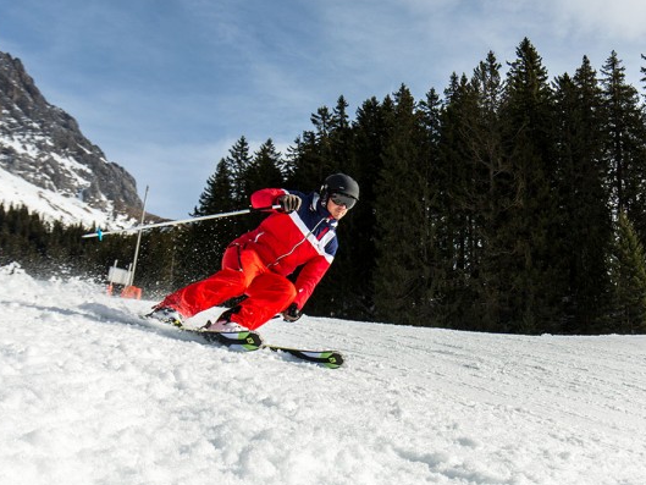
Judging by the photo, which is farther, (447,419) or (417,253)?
(417,253)

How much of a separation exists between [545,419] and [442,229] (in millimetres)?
21558

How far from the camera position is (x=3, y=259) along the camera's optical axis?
6812cm

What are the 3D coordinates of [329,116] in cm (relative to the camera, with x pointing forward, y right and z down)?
(3690, 51, -803)

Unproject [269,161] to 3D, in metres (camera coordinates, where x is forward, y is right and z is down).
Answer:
(39.02, -3.45, -5.37)

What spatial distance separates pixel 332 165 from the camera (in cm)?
3201

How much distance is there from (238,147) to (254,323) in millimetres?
38945

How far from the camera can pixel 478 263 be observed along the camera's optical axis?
2296cm

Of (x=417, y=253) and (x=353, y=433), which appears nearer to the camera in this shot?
(x=353, y=433)

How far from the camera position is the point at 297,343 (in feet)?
18.7

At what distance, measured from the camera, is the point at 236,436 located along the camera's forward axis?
2210 mm

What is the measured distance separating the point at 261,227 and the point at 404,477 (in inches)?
147

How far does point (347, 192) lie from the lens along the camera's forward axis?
5277mm

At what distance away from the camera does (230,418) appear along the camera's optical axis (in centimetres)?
245

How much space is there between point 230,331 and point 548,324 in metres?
19.8

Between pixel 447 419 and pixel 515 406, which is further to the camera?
pixel 515 406

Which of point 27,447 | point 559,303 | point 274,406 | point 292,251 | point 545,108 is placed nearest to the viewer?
point 27,447

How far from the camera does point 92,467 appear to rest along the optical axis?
1816mm

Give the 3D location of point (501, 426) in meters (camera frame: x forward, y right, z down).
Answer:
(2.76, 0.90, 0.93)

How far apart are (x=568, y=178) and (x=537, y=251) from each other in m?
4.85

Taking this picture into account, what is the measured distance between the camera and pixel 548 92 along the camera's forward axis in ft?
92.5

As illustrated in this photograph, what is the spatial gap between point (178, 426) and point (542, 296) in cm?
2195

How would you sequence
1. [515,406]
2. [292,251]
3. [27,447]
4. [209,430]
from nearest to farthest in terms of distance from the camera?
[27,447] → [209,430] → [515,406] → [292,251]
